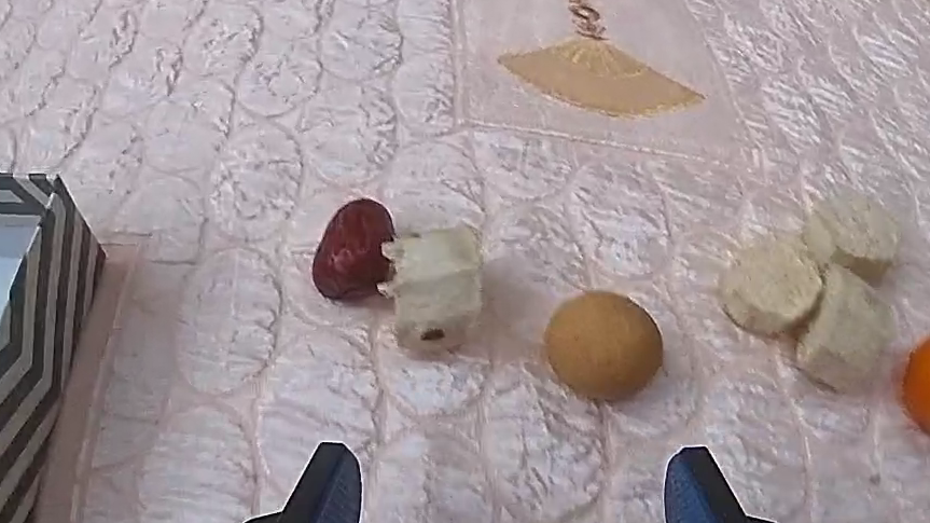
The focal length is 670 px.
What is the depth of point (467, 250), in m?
0.15
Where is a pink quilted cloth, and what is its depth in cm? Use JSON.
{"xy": [302, 29], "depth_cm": 22.4}
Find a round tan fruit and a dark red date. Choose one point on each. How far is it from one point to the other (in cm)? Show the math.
Round tan fruit: pixel (602, 344), depth ≈ 15.1 cm
Dark red date: pixel (351, 248), depth ≈ 16.0 cm
Offset in the image plane ≈ 6.4 cm
Depth offset = 16.0 − 15.1 = 0.9 cm
Total distance = √(offset in the image plane² + depth offset²) = √(6.4² + 0.9²) = 6.5 cm
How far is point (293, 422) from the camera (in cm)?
15.0
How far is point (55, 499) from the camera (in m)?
0.13
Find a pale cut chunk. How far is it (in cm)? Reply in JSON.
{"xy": [433, 289], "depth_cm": 15.0}
